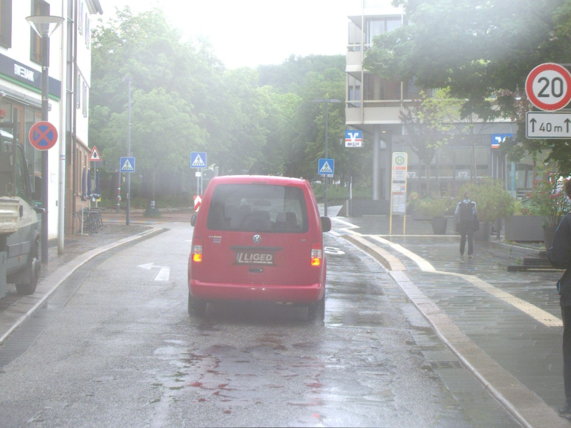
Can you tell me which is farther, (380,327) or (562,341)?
(380,327)

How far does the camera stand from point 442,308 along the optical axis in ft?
57.4

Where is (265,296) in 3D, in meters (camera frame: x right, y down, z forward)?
(-0.24, 0.97, 14.31)

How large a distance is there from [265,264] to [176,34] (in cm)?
6057

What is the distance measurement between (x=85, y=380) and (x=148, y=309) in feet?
20.3

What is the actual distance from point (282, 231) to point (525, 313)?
4.06m

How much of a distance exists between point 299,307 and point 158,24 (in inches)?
2544

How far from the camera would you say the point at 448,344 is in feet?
45.5

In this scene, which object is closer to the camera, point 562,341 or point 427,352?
point 562,341

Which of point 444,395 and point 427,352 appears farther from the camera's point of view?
point 427,352

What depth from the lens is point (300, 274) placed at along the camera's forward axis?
47.3ft

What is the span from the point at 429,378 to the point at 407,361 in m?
1.15

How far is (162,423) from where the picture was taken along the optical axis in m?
8.35

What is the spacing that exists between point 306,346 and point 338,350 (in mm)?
371

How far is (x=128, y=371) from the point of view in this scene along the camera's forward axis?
10851mm

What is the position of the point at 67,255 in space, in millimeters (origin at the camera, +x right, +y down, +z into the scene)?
(-4777, 895, 26821)

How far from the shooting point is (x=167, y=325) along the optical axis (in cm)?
1460

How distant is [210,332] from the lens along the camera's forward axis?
14.1 metres

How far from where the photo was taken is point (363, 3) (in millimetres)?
76911

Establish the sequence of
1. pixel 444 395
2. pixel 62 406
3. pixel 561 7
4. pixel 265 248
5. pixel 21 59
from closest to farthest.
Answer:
pixel 62 406 → pixel 444 395 → pixel 265 248 → pixel 561 7 → pixel 21 59

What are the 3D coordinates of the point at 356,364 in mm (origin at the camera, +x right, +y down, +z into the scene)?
(693, 1456, 11921)

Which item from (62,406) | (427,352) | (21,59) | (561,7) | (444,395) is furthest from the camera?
(21,59)

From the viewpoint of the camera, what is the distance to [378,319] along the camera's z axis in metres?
14.2
